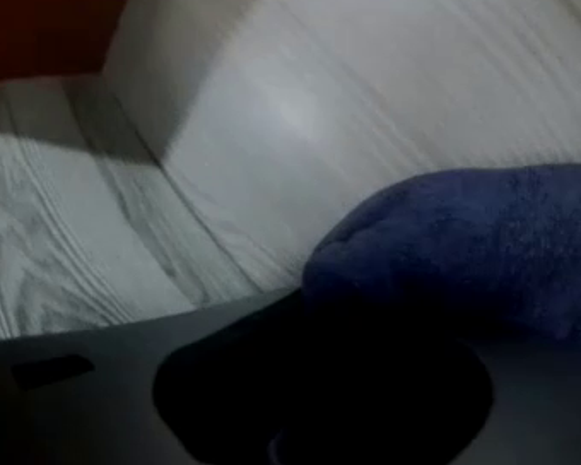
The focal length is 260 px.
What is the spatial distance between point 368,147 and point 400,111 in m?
0.017

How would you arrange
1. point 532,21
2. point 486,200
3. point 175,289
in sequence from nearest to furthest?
point 532,21, point 486,200, point 175,289

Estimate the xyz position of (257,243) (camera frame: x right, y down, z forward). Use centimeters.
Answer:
(-1.6, 0.6, 13.1)

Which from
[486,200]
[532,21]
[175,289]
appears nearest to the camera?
[532,21]

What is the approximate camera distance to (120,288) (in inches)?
4.14

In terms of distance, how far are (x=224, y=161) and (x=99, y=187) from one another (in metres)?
0.065

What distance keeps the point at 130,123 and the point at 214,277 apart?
4.12 inches

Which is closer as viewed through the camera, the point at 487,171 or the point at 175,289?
the point at 487,171

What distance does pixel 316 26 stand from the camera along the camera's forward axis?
2.70 inches

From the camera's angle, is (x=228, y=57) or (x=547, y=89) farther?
(x=228, y=57)

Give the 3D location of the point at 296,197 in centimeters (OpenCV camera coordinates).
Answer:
(0.2, -1.4, 10.7)

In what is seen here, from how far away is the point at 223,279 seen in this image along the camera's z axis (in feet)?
0.451

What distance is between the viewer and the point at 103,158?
4.80 inches

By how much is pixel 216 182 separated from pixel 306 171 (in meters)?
0.051

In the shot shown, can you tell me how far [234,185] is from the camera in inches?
4.75

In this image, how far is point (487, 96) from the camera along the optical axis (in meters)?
0.055

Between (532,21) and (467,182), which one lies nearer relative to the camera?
(532,21)

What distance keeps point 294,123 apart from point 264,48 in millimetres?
32

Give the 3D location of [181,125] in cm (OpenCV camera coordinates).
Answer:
(-5.6, -5.1, 12.0)

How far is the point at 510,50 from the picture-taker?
1.78 inches

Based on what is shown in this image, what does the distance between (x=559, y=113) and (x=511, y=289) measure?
6.2cm

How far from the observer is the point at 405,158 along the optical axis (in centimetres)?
7.8

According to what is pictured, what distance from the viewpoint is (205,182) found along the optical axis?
0.129 metres
